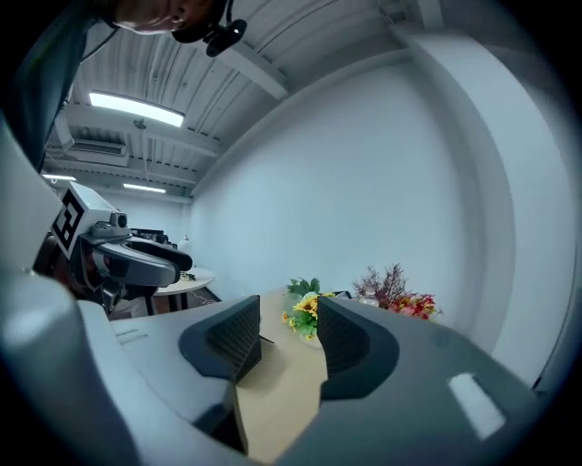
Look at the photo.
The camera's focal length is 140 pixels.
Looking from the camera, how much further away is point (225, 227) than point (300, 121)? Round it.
0.9 m
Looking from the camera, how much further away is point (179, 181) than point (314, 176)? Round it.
2.5 m
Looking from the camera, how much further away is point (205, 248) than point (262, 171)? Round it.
1.1 m
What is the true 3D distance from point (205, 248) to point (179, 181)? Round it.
2.7 m
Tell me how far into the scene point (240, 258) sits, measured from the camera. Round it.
1.7 m
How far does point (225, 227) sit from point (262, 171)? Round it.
1.1 m
